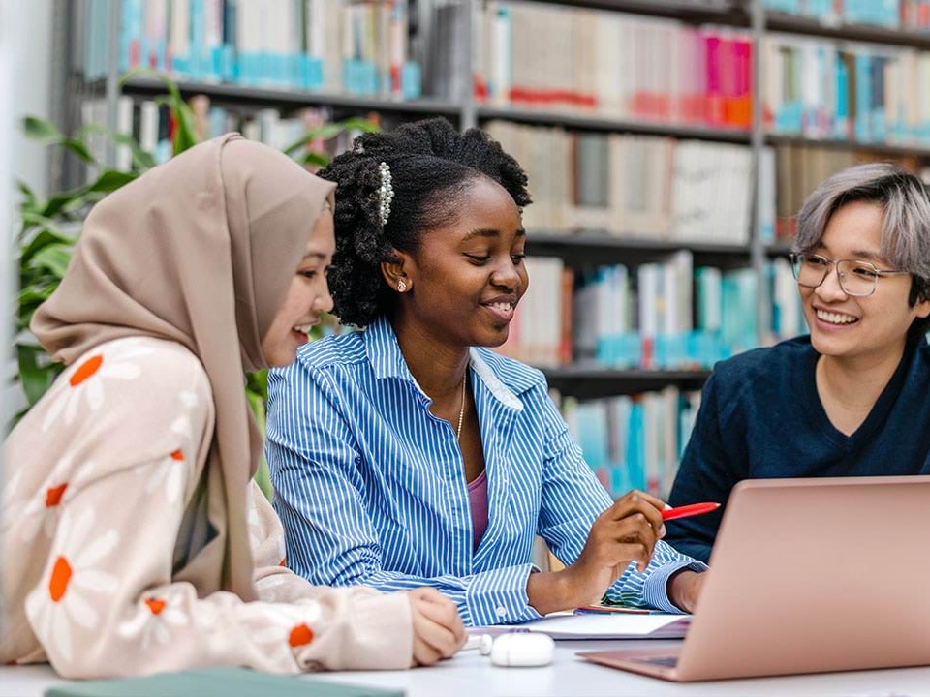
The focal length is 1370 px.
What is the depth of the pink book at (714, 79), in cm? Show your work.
Edges: (713, 34), (713, 123)
True size ≈ 25.8 cm
Size in the image = 123 − 34 = 89 px
Distance = focal length × true size / size in the image = 1370 × 25.8 / 89 = 397.1 cm
